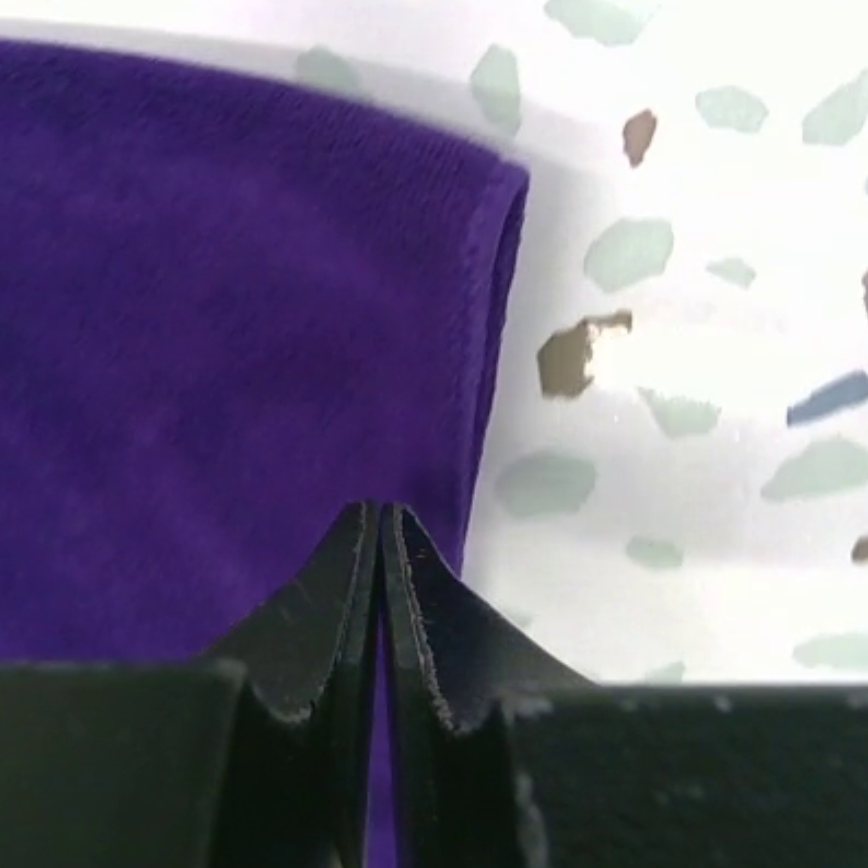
Prompt: Please report the distance between the lens and the purple towel at x=49, y=331. (in inches) Leave out the unit.
Response: 6.4

Prompt: Should the TCP slide left or right to align with the purple towel at x=49, y=331?
Response: left

